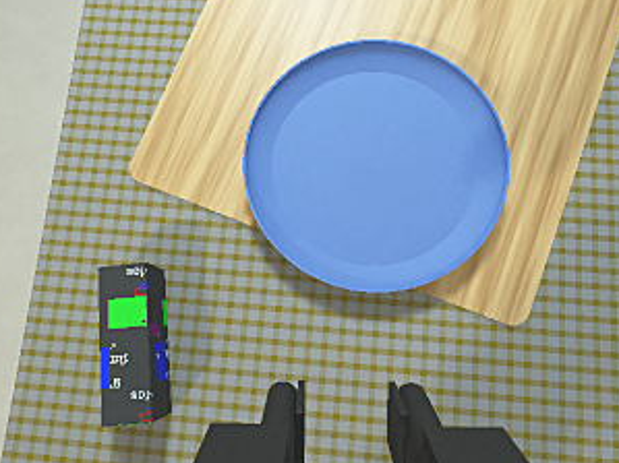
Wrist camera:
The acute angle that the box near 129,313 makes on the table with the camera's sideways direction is 84 degrees.
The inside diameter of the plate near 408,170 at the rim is 6 inches.
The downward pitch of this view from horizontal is 78 degrees.
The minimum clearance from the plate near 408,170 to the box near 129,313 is 3 inches.
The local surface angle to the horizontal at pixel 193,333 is 0 degrees.
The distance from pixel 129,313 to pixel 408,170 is 8 inches.
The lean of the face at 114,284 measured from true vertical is 90 degrees.
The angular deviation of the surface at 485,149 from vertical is 64 degrees.
